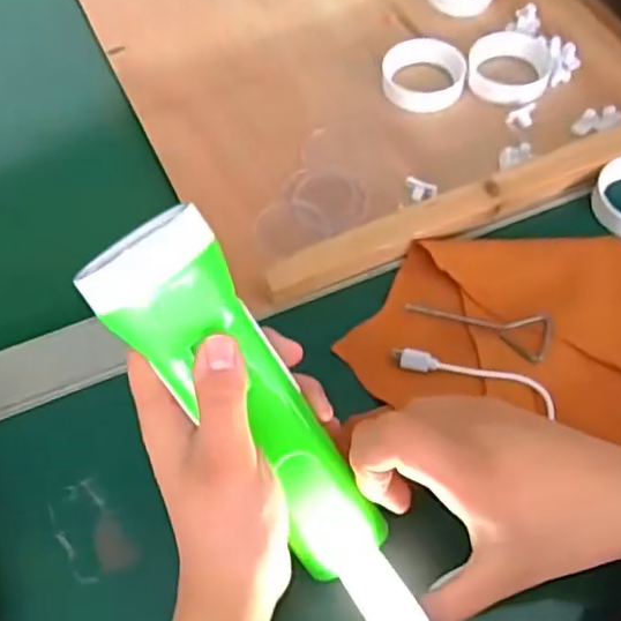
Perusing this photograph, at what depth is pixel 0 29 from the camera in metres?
0.732

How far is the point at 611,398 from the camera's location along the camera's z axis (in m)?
0.369

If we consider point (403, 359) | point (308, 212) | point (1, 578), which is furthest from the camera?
point (308, 212)

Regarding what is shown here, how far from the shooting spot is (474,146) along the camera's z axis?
0.465m

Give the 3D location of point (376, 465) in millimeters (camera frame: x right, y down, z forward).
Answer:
(24, 59, 261)

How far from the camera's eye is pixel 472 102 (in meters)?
0.489

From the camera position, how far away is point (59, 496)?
0.347 m

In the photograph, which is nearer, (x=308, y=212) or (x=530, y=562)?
(x=530, y=562)

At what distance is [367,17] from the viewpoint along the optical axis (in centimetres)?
54.2

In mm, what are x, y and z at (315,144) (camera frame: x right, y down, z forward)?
(3, -103, 467)

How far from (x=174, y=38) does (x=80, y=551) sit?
0.367 m

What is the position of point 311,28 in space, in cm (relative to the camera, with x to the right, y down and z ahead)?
(0.0, -20.0, 53.7)

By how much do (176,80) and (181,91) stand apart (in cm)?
1.2

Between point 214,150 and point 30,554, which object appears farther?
point 214,150

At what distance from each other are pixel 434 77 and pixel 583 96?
0.095 m

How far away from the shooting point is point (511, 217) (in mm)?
433

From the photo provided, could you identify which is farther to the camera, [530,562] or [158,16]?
[158,16]

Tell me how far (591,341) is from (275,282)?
0.565ft

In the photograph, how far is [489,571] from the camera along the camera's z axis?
0.907 feet

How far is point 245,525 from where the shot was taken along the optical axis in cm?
26.3

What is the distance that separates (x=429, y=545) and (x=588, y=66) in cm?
35.1

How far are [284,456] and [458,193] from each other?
0.209 meters

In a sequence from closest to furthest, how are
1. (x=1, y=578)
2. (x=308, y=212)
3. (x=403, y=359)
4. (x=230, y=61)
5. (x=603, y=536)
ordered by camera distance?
(x=603, y=536) → (x=1, y=578) → (x=403, y=359) → (x=308, y=212) → (x=230, y=61)
